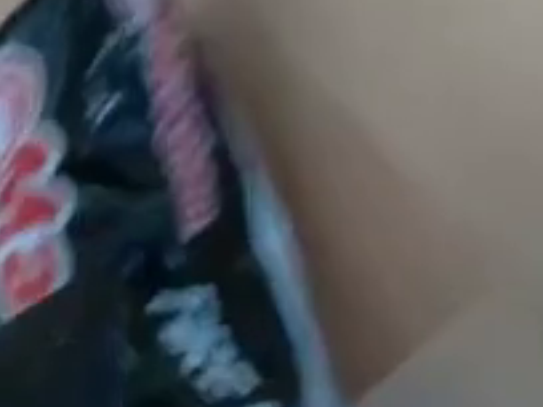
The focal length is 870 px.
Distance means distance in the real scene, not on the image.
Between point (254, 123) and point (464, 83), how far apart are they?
1.56 inches

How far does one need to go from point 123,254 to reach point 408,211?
4.6cm

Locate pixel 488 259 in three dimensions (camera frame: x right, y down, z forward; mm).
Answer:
(33, 8, 134)

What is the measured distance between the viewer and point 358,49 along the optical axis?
14.0 cm

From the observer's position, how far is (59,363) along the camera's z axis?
0.259 feet

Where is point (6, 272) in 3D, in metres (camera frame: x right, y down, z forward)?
(-0.042, 0.011, 0.136)

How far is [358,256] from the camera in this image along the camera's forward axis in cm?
14.7

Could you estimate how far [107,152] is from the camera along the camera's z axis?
0.13 m

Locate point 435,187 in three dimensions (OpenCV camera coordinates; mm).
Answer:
(26, -3, 137)

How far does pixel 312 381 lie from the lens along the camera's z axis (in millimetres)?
130

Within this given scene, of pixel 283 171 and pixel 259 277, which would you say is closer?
pixel 259 277

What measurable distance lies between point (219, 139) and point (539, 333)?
0.184ft

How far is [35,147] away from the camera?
0.431ft

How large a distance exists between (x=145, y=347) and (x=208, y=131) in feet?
0.11

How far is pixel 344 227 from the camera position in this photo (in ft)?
0.48

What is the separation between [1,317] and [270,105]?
0.188ft

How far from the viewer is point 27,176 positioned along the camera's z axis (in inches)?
5.22

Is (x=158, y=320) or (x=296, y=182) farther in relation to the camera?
(x=296, y=182)

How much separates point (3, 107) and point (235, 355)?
5.3 cm

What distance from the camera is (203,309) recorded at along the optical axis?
126mm
